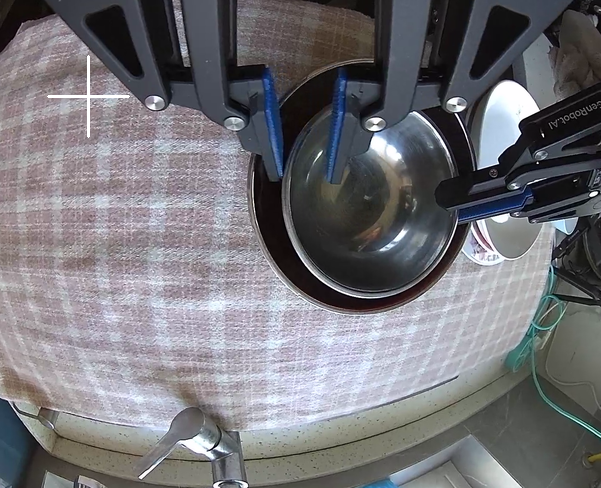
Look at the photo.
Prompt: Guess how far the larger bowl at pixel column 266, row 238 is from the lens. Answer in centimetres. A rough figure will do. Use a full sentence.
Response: The larger bowl at pixel column 266, row 238 is at a depth of 12 centimetres.

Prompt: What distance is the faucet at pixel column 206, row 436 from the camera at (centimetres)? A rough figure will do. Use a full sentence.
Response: The faucet at pixel column 206, row 436 appears at a camera distance of 19 centimetres.

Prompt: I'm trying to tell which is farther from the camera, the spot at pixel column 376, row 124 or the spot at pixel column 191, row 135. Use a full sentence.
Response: Between the spot at pixel column 191, row 135 and the spot at pixel column 376, row 124, the one that lies farther from the camera is the spot at pixel column 191, row 135.

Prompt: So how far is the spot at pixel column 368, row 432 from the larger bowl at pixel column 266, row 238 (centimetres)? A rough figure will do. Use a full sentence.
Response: The vector from the spot at pixel column 368, row 432 to the larger bowl at pixel column 266, row 238 has a length of 43 centimetres.

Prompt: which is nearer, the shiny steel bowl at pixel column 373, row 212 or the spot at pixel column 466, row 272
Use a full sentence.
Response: The nearer to the camera, of the shiny steel bowl at pixel column 373, row 212 and the spot at pixel column 466, row 272, is the shiny steel bowl at pixel column 373, row 212.

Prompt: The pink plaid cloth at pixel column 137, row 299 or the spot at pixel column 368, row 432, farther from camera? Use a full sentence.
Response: In this photo, of the pink plaid cloth at pixel column 137, row 299 and the spot at pixel column 368, row 432, the more distant one is the spot at pixel column 368, row 432.

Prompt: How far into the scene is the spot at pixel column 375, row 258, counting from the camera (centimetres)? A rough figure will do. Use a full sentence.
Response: The spot at pixel column 375, row 258 is at a depth of 16 centimetres.

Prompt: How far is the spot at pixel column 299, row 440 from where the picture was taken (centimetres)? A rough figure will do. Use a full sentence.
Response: The spot at pixel column 299, row 440 has a depth from the camera of 32 centimetres.

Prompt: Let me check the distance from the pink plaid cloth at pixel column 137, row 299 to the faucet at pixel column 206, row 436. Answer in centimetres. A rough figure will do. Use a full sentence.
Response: The pink plaid cloth at pixel column 137, row 299 and the faucet at pixel column 206, row 436 sit about 14 centimetres from each other.

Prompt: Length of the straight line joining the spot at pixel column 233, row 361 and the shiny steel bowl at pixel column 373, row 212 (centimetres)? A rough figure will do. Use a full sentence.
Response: Measured in 3D, the distance from the spot at pixel column 233, row 361 to the shiny steel bowl at pixel column 373, row 212 is 17 centimetres.

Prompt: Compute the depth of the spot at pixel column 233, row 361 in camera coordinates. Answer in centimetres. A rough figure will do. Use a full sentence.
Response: From where the picture was taken, the spot at pixel column 233, row 361 is about 22 centimetres away.

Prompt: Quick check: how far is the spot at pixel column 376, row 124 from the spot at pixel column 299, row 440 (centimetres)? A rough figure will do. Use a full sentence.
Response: The distance from the spot at pixel column 376, row 124 to the spot at pixel column 299, row 440 is 42 centimetres.

